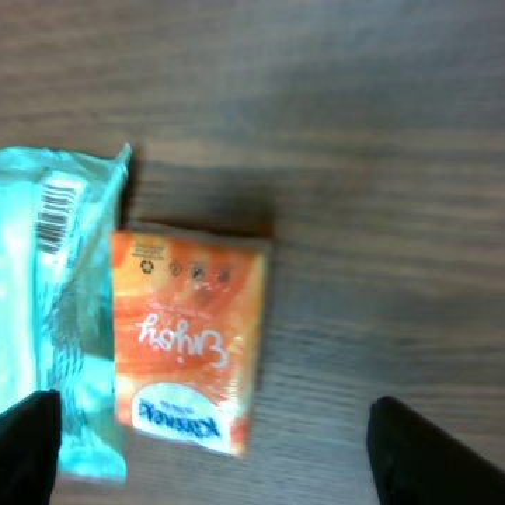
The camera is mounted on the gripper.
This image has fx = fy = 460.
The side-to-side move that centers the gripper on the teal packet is 67 millimeters to the left.
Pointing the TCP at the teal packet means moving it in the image up.
